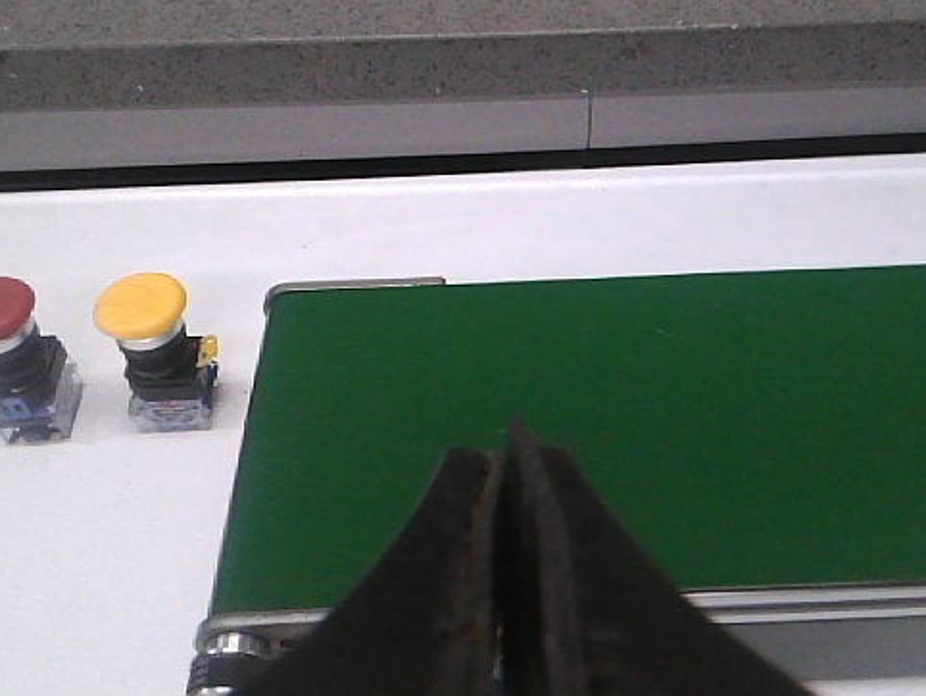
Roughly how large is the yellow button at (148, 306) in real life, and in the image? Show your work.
Physical span ≈ 3.6 cm
Endpoints: (97, 306), (185, 306)
Span in pixels = 185 - 97 = 88 px
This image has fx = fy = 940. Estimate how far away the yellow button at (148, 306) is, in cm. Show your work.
Distance from the camera = focal length · physical span / span in pixels = 940 · 3.6 / 88 = 38.5 cm
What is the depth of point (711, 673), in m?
0.065
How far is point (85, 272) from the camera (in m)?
0.527
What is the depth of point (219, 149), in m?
0.572
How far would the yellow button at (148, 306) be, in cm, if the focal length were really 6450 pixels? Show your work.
Distance from the camera = focal length · physical span / span in pixels = 6450 · 3.6 / 88 = 263.9 cm
